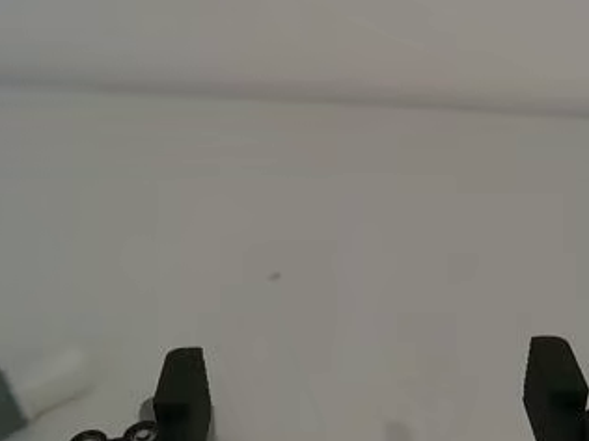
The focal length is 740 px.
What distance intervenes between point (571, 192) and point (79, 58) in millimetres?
332

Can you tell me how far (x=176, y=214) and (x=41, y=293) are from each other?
0.082 meters

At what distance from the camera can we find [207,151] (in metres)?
0.453

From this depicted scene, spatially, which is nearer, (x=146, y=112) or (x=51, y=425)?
(x=51, y=425)

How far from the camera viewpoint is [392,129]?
465 mm

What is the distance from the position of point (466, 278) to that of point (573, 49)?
0.187m

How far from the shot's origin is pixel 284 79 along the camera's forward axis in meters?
0.496

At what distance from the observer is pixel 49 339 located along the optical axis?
1.125 ft

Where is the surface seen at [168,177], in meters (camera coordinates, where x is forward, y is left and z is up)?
(0.434, 0.072, 0.024)

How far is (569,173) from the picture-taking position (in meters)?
0.421

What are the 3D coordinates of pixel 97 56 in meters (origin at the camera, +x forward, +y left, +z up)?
(0.510, 0.131, 0.109)

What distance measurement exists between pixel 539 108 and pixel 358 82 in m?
0.121

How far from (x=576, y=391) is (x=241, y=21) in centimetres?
37.2

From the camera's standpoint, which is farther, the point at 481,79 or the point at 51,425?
the point at 481,79

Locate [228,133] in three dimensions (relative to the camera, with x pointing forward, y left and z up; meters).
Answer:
(0.470, 0.041, 0.054)

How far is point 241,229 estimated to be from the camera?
15.54 inches

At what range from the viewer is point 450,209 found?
40.0cm

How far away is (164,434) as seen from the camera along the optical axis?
0.150m

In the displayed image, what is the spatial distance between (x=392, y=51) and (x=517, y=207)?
13.7 cm

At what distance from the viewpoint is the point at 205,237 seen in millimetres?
391

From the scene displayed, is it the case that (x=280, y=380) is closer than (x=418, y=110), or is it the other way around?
(x=280, y=380)
